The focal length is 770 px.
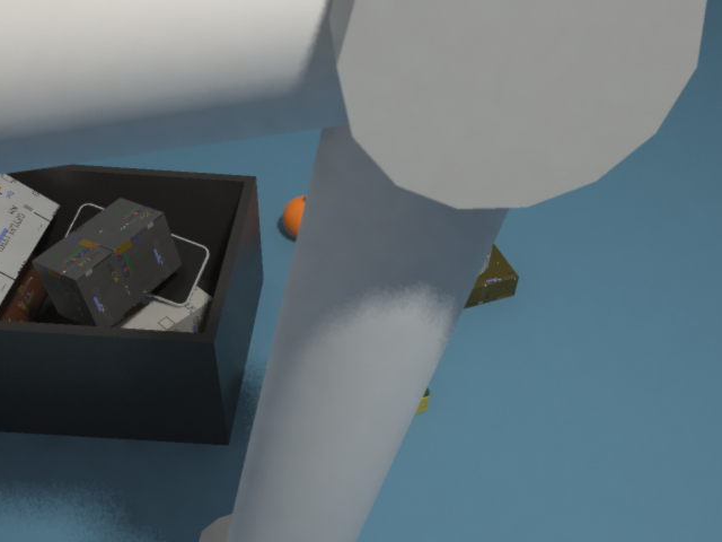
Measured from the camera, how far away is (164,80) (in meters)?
0.26

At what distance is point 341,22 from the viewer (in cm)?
21.9

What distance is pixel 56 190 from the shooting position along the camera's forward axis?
0.93 metres

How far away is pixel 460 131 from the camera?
0.777ft

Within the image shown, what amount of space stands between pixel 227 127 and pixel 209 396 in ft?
1.79

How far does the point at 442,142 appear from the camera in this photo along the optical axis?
23.9 cm

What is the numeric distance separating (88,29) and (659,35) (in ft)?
0.59

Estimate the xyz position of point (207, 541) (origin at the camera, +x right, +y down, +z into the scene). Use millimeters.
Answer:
(-122, 214, 610)

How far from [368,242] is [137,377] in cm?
53.1

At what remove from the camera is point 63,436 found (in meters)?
0.84

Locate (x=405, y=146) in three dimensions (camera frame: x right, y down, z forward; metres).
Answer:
(0.014, -0.039, 0.239)

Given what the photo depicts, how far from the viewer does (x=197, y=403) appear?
789 mm

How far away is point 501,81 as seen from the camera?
0.23 m

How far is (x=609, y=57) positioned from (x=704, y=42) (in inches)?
61.34

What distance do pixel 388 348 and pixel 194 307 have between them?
22.81 inches

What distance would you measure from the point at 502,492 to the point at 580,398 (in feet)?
0.55

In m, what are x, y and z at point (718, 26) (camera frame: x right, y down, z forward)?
(0.773, -0.528, 1.637)

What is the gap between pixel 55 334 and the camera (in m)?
0.72
